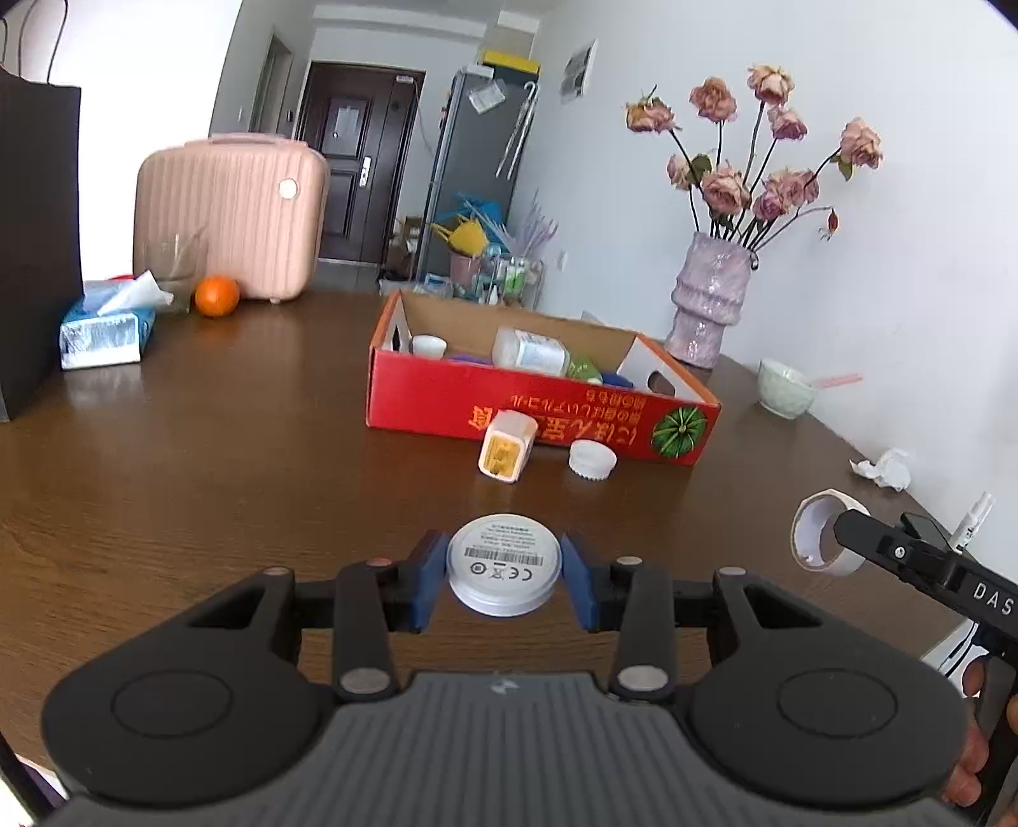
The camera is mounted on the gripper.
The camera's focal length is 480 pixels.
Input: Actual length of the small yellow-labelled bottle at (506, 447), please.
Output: 5.7 centimeters.
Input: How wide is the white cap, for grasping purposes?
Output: 4.0 centimeters.
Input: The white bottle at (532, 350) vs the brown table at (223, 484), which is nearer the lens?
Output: The brown table.
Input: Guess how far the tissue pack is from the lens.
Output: 35.7 centimeters.
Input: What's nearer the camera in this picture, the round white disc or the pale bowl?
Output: The round white disc.
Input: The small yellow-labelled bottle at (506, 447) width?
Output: 3.7 centimeters.
